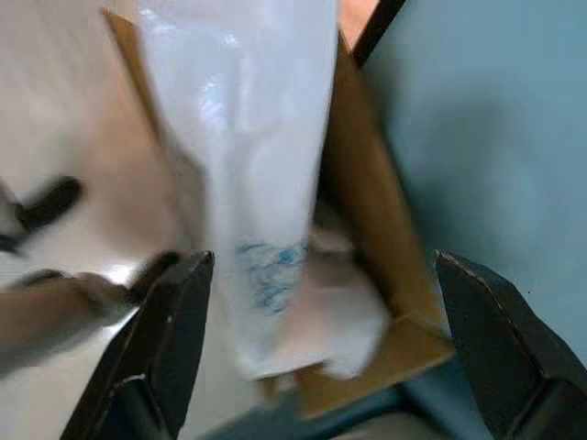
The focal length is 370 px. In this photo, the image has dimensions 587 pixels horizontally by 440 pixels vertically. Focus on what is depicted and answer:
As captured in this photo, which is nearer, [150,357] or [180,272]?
[150,357]

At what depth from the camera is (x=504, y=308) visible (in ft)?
0.258

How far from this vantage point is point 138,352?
0.224 ft

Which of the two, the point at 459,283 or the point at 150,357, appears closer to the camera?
the point at 150,357

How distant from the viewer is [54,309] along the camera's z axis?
376 millimetres

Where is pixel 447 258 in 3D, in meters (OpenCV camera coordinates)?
(0.044, 0.013, 0.107)

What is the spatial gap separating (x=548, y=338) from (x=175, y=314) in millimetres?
74

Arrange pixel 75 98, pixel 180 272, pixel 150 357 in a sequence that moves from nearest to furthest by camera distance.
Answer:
pixel 150 357
pixel 180 272
pixel 75 98

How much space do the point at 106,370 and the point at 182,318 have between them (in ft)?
0.057

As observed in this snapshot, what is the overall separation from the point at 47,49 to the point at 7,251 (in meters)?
0.368

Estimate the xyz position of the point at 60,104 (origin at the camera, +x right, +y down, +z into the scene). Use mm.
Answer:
(-422, -201, 671)

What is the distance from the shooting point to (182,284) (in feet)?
0.279

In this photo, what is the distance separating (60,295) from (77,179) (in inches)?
13.91

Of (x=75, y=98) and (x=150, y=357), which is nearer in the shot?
(x=150, y=357)

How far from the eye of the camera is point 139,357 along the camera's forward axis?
0.067 metres

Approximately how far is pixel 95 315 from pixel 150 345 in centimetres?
40.4

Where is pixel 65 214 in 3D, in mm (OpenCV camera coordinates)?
(-412, 0, 668)

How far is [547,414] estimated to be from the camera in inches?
2.67

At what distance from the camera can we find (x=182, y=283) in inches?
3.37

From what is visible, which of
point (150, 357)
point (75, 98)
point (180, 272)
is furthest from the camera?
point (75, 98)

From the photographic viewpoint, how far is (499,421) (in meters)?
0.079

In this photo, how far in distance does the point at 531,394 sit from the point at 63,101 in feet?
2.608

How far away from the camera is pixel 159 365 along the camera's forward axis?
6.8cm
